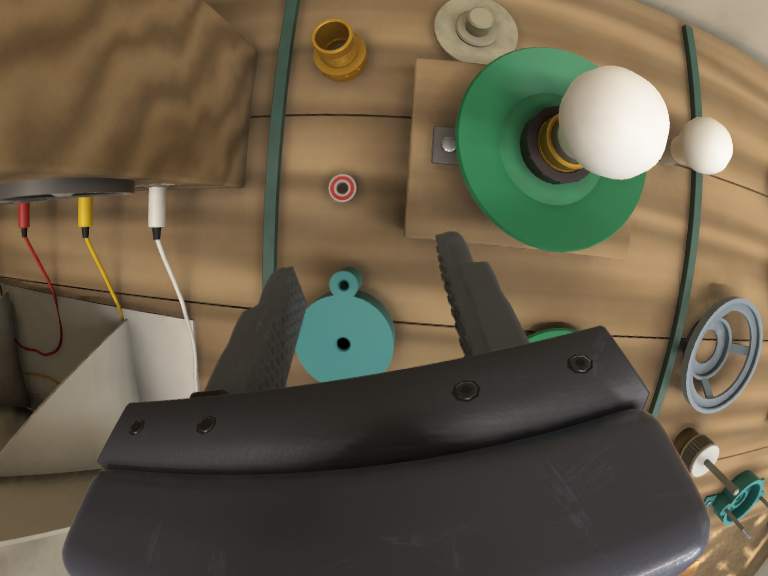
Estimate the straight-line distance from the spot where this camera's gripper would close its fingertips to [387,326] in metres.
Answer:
0.123

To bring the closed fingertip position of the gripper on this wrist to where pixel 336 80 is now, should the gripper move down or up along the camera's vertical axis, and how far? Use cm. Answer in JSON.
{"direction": "up", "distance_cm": 15.3}

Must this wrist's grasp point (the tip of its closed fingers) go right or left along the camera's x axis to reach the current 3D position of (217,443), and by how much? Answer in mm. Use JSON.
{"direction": "left", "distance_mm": 24}

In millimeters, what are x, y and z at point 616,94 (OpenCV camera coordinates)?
(77, -64, 97)

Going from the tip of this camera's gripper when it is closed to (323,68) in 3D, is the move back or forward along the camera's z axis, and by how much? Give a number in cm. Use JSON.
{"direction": "forward", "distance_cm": 9.1}

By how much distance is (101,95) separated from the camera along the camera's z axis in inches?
4.49

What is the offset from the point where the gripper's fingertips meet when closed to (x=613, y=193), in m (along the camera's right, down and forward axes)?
(0.135, -0.046, 0.023)

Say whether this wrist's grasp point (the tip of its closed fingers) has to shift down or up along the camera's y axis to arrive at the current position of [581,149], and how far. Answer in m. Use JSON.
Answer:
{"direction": "up", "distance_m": 0.043}

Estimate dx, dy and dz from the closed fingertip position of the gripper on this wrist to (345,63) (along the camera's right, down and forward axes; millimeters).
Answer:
(-21, -155, 83)

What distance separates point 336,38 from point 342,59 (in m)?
0.029

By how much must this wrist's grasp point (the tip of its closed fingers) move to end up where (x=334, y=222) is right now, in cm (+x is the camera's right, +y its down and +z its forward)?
(-3.1, -4.3, 12.9)

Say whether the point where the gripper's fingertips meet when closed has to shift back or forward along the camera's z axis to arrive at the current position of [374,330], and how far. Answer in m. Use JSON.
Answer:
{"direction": "forward", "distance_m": 0.119}

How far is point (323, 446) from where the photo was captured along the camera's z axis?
5.7cm

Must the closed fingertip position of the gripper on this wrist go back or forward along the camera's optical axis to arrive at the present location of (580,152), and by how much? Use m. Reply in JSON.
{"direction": "back", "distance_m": 0.038}

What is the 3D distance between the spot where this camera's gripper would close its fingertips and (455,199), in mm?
100

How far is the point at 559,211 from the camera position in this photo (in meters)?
0.186

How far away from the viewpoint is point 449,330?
0.969 ft

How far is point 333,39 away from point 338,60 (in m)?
0.029

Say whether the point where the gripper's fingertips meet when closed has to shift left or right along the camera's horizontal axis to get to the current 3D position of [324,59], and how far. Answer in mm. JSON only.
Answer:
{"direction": "left", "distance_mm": 36}

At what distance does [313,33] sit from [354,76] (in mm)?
52
